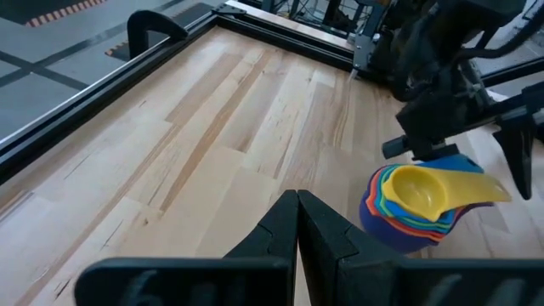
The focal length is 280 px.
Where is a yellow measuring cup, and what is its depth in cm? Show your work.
Pixel: (429, 190)
Endpoints: (381, 188), (488, 201)
Span in pixels = sqrt((488 - 381)^2 + (201 - 188)^2) = 108 px
True span: about 9.1 cm
Distance from the camera = focal length * true span / span in pixels = 280 * 9.1 / 108 = 23.6 cm
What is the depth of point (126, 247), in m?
0.232
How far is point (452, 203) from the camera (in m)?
0.235
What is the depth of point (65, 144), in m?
0.288
